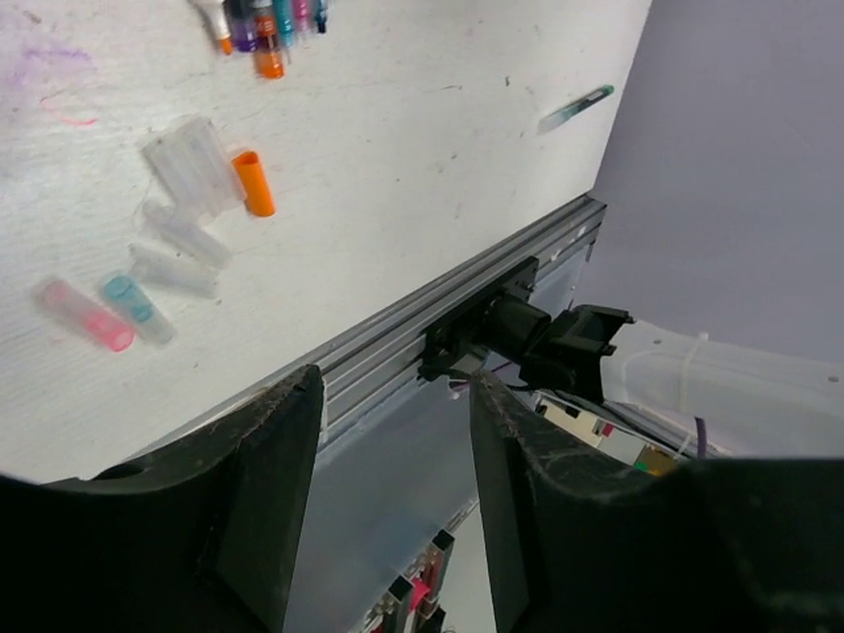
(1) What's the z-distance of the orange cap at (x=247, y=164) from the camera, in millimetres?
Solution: About 241 millimetres.
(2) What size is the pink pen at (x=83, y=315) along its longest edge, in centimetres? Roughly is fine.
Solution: About 4 centimetres.
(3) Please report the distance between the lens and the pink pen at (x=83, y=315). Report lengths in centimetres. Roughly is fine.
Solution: About 21 centimetres.
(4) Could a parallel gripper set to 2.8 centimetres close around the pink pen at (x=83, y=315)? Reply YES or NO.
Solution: YES.
